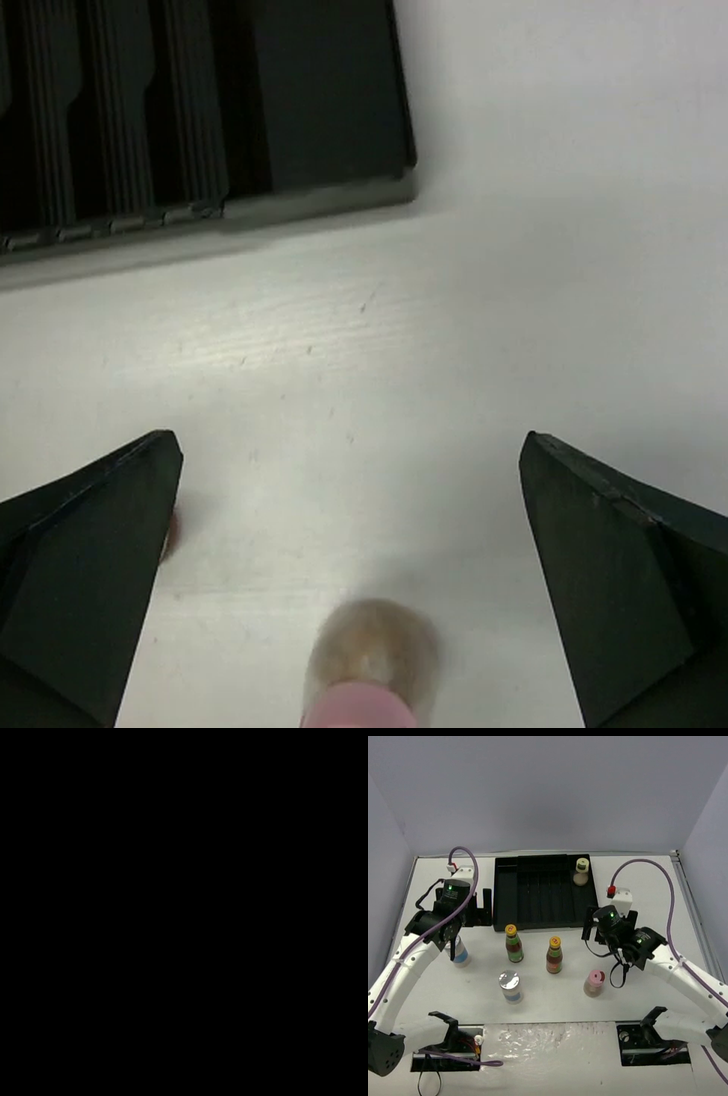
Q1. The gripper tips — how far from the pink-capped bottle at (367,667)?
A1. 0.141 metres

